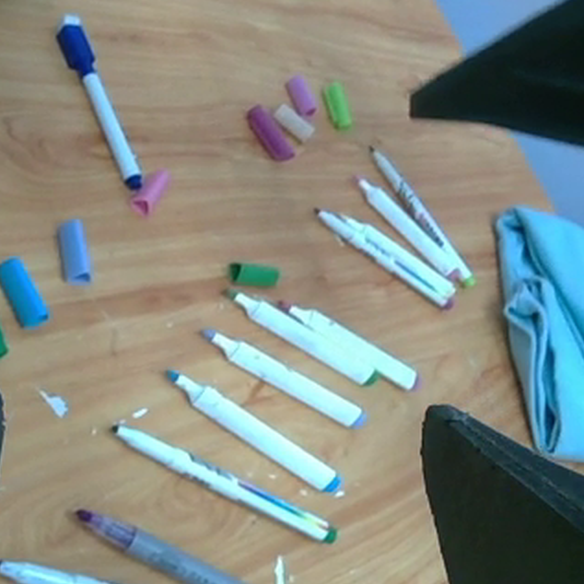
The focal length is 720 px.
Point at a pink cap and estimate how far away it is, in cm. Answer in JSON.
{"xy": [146, 199], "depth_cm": 38.8}
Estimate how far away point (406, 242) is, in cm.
54.0
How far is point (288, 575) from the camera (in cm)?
34.6
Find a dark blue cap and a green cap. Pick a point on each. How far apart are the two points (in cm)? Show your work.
Dark blue cap: at (72, 37), depth ≈ 40.5 cm
Green cap: at (244, 273), depth ≈ 40.8 cm
Difference across the image ≈ 16.5 cm
Depth difference = 40.8 − 40.5 = 0.3 cm
Straight-line distance = √(difference across the image² + depth difference²) = √(16.5² + 0.3²) = 16.5 cm
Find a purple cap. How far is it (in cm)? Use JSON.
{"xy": [297, 85], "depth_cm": 53.5}
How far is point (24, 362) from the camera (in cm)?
31.3
